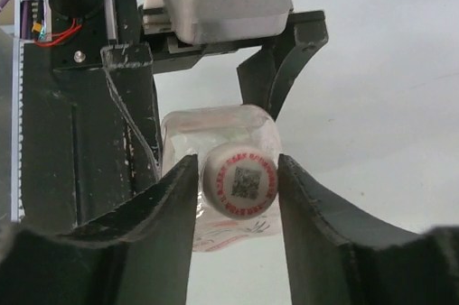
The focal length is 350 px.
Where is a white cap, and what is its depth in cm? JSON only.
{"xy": [238, 173], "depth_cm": 13.9}
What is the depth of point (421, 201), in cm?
45.0
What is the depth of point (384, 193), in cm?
44.8
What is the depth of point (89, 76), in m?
0.451
